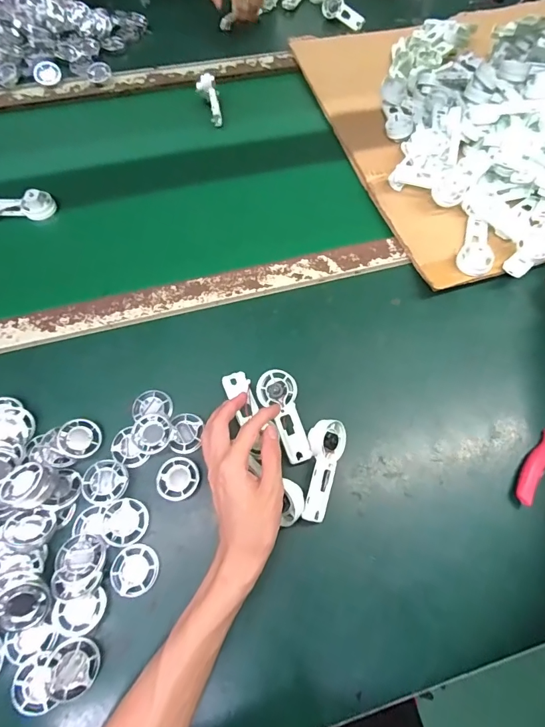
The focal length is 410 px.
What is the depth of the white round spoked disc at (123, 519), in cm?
37.3
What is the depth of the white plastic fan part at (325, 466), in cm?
39.7
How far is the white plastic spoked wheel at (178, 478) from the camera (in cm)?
39.8
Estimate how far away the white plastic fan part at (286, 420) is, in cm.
41.3
